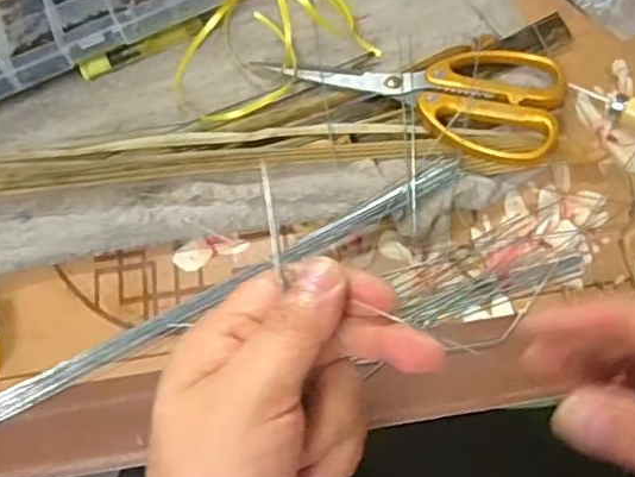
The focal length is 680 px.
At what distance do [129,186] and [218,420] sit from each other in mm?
206

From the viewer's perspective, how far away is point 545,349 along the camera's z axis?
11.06 inches

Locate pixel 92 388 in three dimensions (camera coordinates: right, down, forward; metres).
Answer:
(-0.116, 0.078, 0.358)

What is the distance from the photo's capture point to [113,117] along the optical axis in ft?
1.402

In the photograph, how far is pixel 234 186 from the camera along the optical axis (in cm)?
38.0

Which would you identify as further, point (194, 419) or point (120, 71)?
point (120, 71)

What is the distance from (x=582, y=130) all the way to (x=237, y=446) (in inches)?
11.59

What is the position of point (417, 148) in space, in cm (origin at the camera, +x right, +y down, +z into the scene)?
(5.7, -5.1, 38.1)

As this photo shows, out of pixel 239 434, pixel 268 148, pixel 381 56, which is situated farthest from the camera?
pixel 381 56

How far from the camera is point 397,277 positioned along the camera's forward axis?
37.1 centimetres

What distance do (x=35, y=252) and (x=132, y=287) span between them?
55mm

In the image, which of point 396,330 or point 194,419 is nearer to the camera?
point 194,419

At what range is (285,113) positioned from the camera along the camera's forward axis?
40.8 cm

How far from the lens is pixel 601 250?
37.0 centimetres

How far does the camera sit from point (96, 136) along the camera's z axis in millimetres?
419

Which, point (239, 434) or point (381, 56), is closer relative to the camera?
point (239, 434)

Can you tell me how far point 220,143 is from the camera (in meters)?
0.395

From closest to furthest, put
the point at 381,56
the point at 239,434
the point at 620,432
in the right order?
1. the point at 239,434
2. the point at 620,432
3. the point at 381,56

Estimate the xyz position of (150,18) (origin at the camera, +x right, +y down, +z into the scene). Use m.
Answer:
(-0.099, -0.131, 0.416)

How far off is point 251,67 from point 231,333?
24.0cm

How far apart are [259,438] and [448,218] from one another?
211mm

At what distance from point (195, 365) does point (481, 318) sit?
0.184 meters

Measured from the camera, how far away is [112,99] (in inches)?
17.06
